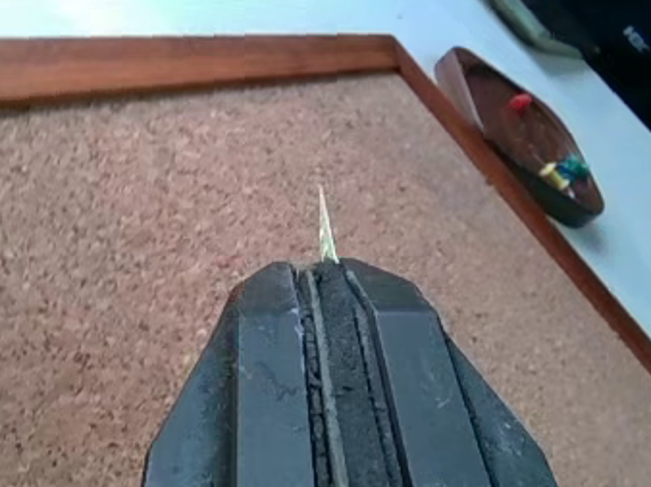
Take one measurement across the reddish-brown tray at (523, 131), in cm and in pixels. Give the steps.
Actual span ≈ 10.5 cm
Edges: (453, 50), (597, 216)
Span in the image = √((597 - 453)² + (216 - 50)²) = 220 px
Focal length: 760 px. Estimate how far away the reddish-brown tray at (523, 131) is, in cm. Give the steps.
Distance from the camera = focal length · actual span / span in the image = 760 · 10.5 / 220 = 36.3 cm
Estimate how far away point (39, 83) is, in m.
0.17
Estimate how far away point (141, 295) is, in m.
0.15
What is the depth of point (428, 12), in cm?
44.2
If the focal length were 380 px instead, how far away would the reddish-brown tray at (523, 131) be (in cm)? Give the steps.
Distance from the camera = focal length · actual span / span in the image = 380 · 10.5 / 220 = 18.1 cm
